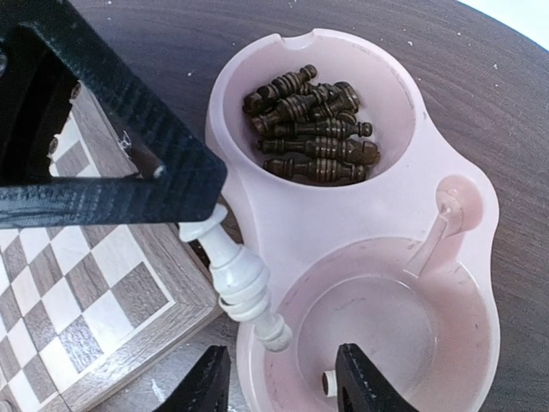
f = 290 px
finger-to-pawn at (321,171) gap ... 4.9 in
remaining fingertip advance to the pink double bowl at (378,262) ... 2.7 in
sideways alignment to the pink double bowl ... right by 2.2 in
